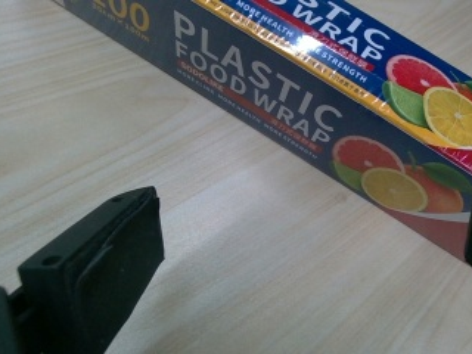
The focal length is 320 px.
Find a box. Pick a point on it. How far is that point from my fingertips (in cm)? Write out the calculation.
Where the fingertips would meet: at (309, 198), depth ≈ 11.4 cm
Box: at (387, 118), depth ≈ 12.3 cm
Ahead = object depth − fingertip depth = 12.3 − 11.4 = 0.9 cm
Right of the fingertips ≈ 3.1 cm
Down from the fingertips ≈ -3.0 cm
Distance = √(ahead² + right² + down²) = √(0.9² + 3.1² + (-3.0)²) = 4.4 cm
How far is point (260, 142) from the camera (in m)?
0.165
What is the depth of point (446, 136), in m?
0.124
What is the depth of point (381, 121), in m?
0.125
